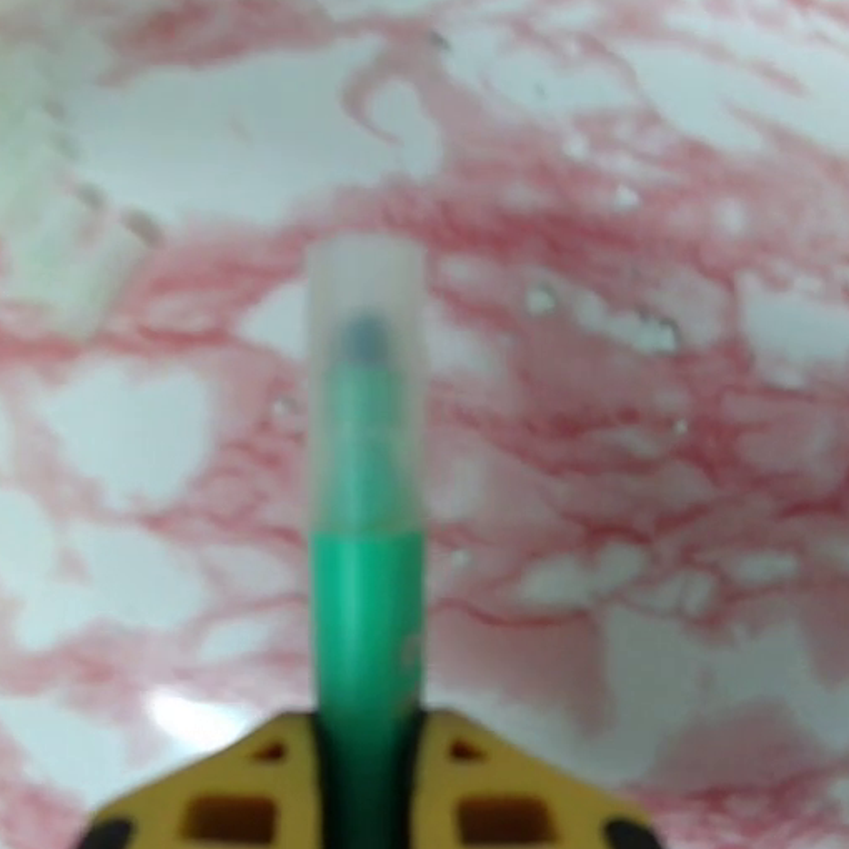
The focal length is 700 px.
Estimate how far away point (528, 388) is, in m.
0.16
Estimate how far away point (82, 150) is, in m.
0.21
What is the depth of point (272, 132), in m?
0.19
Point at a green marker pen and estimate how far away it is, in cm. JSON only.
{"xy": [365, 277], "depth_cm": 8.8}
